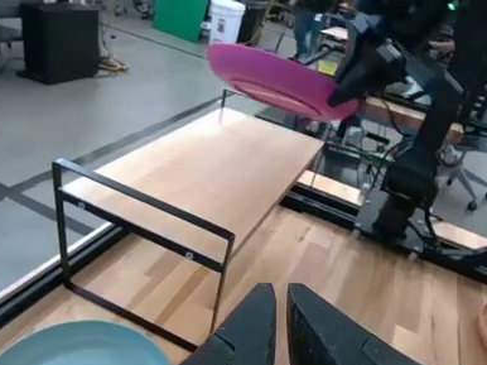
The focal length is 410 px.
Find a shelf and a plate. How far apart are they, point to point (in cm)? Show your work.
Shelf: at (218, 177), depth ≈ 52.1 cm
Plate: at (275, 82), depth ≈ 43.3 cm
Gap in the image plane ≈ 11.1 cm
Depth gap = 52.1 - 43.3 = 8.8 cm
Straight-line distance = sqrt(gap in the image plane^2 + depth gap^2) = sqrt(11.1^2 + 8.8^2) = 14.2 cm
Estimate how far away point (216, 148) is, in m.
0.594
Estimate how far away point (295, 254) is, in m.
0.672
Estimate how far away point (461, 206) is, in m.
3.080
